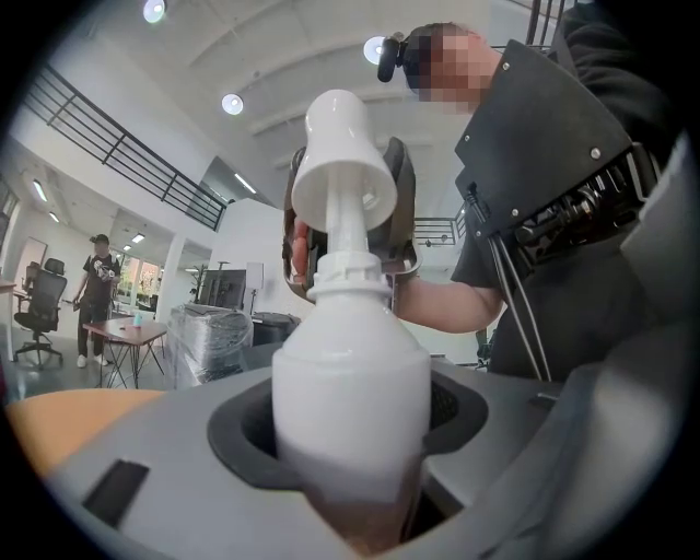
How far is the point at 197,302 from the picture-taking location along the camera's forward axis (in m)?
3.257

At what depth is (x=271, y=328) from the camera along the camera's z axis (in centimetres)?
218.1

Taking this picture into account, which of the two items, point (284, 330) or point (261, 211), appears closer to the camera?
point (284, 330)

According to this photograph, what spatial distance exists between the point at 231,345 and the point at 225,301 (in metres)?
2.483

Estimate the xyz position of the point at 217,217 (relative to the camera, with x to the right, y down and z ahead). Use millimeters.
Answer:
(-4872, -2158, 4897)

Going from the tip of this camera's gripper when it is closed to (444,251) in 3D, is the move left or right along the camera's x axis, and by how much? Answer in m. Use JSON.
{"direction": "right", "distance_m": 3.187}

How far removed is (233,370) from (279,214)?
156.60 inches

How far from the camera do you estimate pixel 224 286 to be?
330.6 centimetres

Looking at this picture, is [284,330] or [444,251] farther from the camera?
[444,251]

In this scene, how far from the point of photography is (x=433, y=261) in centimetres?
504.9

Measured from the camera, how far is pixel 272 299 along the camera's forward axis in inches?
143.43

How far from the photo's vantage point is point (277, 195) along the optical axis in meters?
7.598

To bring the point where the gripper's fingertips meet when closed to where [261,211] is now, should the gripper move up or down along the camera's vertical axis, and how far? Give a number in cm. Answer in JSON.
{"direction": "up", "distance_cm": 197.4}

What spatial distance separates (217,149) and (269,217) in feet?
12.977

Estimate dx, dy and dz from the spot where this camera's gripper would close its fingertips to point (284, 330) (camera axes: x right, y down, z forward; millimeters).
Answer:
(-970, 770, 2174)

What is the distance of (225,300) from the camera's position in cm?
320.3

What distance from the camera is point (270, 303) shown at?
3632 mm

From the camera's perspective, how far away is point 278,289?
366.6cm

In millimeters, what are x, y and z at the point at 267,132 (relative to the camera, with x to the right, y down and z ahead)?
(-3413, -5946, 5112)

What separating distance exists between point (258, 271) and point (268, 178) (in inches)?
244.11

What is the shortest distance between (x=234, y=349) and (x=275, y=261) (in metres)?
2.808

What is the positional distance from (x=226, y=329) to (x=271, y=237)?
323.2cm

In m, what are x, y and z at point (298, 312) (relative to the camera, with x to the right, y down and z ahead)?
(-1.116, 0.795, 3.422)
